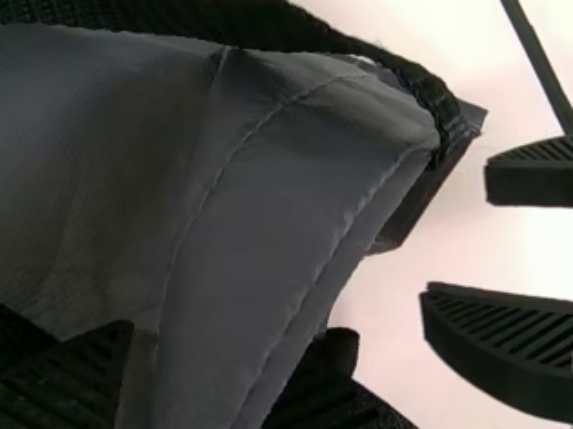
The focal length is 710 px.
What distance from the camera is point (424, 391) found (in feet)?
1.29

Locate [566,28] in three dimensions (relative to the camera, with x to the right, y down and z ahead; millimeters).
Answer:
(207, -137, 559)

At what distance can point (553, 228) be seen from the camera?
0.48m

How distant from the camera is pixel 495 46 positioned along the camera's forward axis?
1.707ft

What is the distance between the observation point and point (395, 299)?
41.0 centimetres

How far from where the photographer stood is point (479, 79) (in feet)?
1.65

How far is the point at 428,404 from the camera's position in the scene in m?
0.39

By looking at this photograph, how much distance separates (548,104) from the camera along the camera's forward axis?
519 millimetres

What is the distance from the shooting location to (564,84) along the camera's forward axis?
53.5cm

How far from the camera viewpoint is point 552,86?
52.9cm
